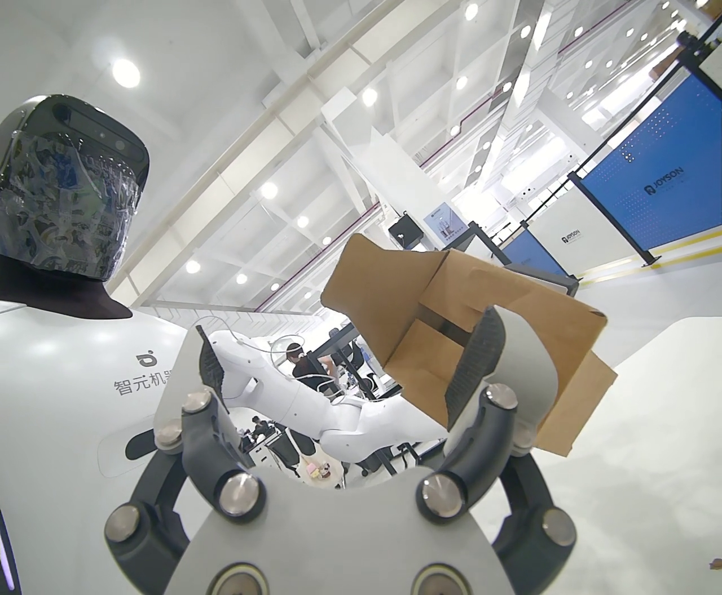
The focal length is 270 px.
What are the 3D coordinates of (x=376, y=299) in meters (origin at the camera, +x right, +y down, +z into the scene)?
(0.013, 0.001, 0.144)

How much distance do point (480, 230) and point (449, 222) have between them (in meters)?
2.986

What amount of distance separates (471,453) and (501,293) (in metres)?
0.088

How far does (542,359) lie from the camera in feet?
0.262

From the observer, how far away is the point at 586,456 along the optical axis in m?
0.403

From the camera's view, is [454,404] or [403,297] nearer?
[454,404]

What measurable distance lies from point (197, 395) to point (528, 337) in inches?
4.03

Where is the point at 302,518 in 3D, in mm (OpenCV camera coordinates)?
(-10, 44, 54)

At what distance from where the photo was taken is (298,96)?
355.1 centimetres

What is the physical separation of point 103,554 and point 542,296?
0.370m

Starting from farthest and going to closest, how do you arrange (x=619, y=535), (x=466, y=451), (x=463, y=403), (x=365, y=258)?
(x=619, y=535)
(x=365, y=258)
(x=463, y=403)
(x=466, y=451)

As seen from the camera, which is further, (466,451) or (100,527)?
(100,527)

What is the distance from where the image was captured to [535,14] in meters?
3.795

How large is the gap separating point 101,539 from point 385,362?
0.922 ft

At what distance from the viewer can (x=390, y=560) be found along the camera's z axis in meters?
0.049

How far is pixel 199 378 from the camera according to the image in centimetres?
9.1

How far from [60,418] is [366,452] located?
0.400 metres

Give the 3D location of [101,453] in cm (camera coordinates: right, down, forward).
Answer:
(-20.9, 13.0, 22.2)

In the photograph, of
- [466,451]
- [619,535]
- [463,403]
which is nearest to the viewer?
[466,451]

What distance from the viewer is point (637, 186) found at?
191.3 cm

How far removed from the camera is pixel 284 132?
11.772ft

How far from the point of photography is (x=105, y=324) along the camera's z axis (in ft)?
0.939

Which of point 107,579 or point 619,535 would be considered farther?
point 619,535
